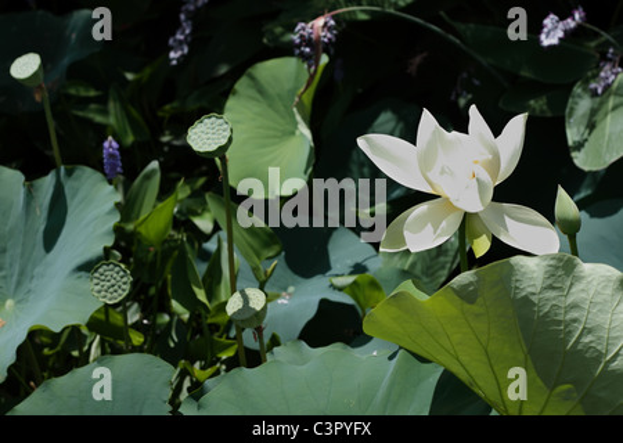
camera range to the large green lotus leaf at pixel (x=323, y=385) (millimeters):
1468
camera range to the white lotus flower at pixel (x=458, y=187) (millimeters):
1397
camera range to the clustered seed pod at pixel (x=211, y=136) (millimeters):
1485
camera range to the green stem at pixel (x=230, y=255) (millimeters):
1575
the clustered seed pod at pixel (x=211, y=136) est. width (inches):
2.0
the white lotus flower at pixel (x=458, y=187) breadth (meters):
0.245
